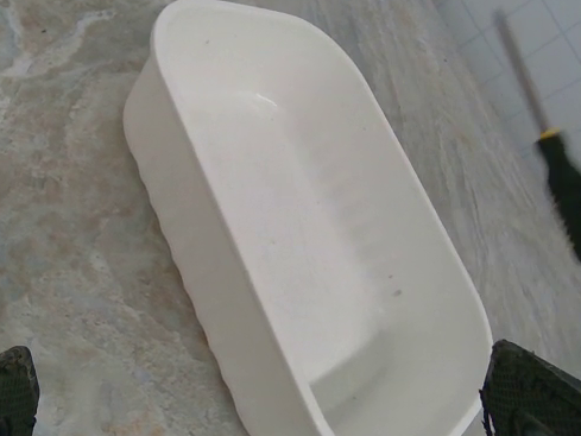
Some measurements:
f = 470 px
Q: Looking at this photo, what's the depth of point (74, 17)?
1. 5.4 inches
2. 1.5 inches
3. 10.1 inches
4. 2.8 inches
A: 3
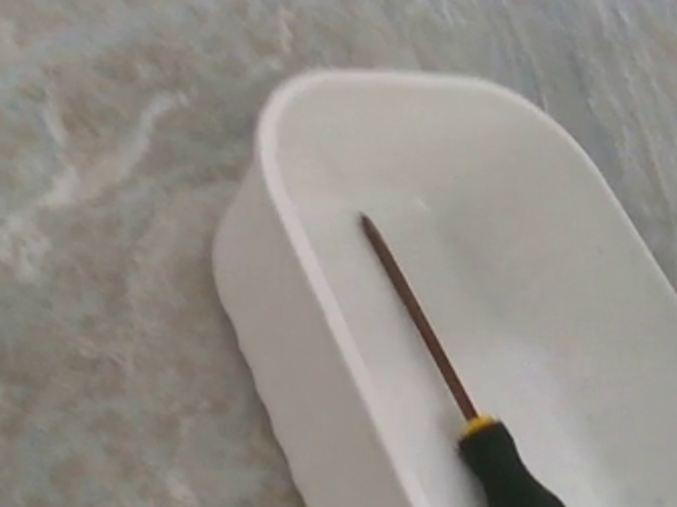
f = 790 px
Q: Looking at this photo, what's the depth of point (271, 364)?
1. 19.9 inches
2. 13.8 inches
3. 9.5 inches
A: 3
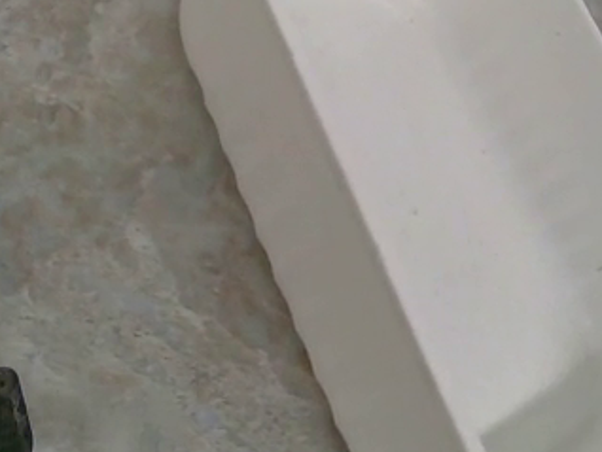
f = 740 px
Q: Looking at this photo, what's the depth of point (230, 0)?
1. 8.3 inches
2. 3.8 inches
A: 1
